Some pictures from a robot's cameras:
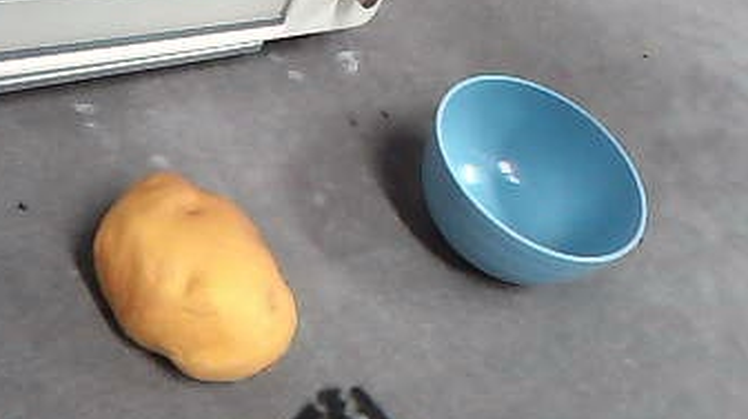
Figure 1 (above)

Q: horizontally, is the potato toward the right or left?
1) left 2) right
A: 1) left
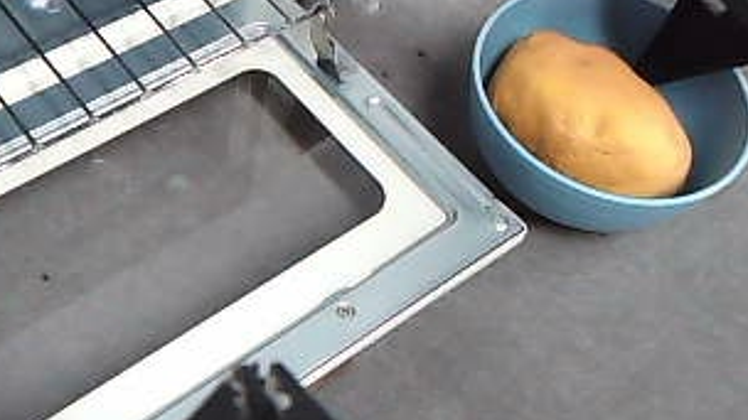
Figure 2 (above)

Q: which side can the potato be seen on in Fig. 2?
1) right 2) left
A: 1) right
